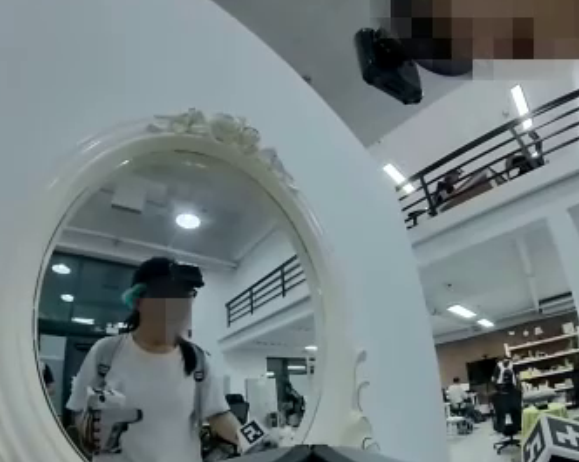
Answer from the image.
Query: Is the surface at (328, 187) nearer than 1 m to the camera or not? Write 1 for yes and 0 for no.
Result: 1
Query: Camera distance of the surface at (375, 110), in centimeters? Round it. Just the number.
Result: 426
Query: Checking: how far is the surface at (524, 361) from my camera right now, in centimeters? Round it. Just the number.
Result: 463
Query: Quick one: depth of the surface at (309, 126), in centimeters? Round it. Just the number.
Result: 88
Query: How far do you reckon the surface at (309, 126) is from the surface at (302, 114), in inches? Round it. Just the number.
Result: 2
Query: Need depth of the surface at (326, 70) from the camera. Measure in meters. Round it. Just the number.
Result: 3.94
